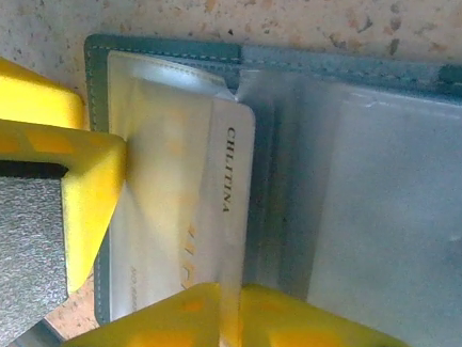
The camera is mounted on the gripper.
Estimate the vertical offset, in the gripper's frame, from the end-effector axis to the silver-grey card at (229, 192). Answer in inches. Move the gripper 0.9 inches up.
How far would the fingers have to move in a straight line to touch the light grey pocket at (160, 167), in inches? That's about 1.6 inches.
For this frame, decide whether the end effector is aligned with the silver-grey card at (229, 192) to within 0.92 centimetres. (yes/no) No.
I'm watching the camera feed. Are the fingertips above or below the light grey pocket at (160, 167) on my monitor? The fingertips appear below the light grey pocket at (160, 167) in the image.
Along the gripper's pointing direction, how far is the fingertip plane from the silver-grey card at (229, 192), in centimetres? Estimated 1.2 centimetres.
